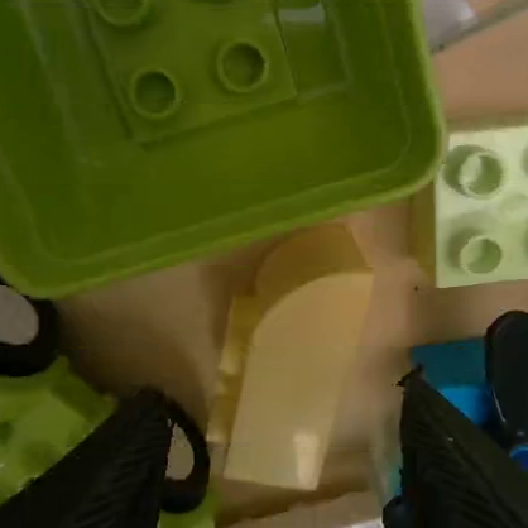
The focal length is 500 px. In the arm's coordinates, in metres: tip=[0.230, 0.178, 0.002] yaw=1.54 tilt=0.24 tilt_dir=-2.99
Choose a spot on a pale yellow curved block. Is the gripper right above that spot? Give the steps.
Pale yellow curved block: at (300, 378)
Going straight down, the gripper lands at: (284, 408)
Gap right in the image ≈ 0.003 m
Gap up in the image ≈ 0.007 m
Image right, in the arm's axes = (cos(yaw), sin(yaw)) = (cos(1.54), sin(1.54)) = (0.031, 1.000)
Image up, in the arm's axes = (-sin(yaw), cos(yaw)) = (-1.000, 0.031)
Move = gap right · image right + gap up · image up = 0.003 · (0.031, 1.000) + 0.007 · (-1.000, 0.031) = (-0.007, 0.003) m
Goal = tip + move = (0.230, 0.178) + (-0.007, 0.003) = (0.223, 0.181) m
Length of the move = √((-0.007)² + 0.003²) = 0.008 m
Lined up (within 0.02 m)? 0.008 < 0.02, so yes
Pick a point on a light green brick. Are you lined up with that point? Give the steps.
Light green brick: at (517, 200)
Going straight down, the gripper lands at: (284, 408)
Gap right in the image ≈ 0.045 m
Gap up in the image ≈ 0.038 m
Image right, in the arm's axes = (cos(yaw), sin(yaw)) = (cos(1.54), sin(1.54)) = (0.031, 1.000)
Image up, in the arm's axes = (-sin(yaw), cos(yaw)) = (-1.000, 0.031)
Move = gap right · image right + gap up · image up = 0.045 · (0.031, 1.000) + 0.038 · (-1.000, 0.031) = (-0.037, 0.046) m
Goal = tip + move = (0.230, 0.178) + (-0.037, 0.046) = (0.193, 0.224) m
Length of the move = √((-0.037)² + 0.046²) = 0.059 m
Lined up (within 0.02 m)? 0.059 ≥ 0.02, so no
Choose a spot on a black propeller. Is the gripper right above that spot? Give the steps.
Black propeller: at (517, 402)
Going straight down, the gripper lands at: (284, 408)
Gap right in the image ≈ 0.048 m
Gap up in the image ≈ -0.004 m
Image right, in the arm's axes = (cos(yaw), sin(yaw)) = (cos(1.54), sin(1.54)) = (0.031, 1.000)
Image up, in the arm's axes = (-sin(yaw), cos(yaw)) = (-1.000, 0.031)
Move = gap right · image right + gap up · image up = 0.048 · (0.031, 1.000) + (-0.004) · (-1.000, 0.031) = (0.005, 0.048) m
Goal = tip + move = (0.230, 0.178) + (0.005, 0.048) = (0.235, 0.226) m
Length of the move = √(0.005² + 0.048²) = 0.048 m
Lined up (within 0.02 m)? 0.048 ≥ 0.02, so no
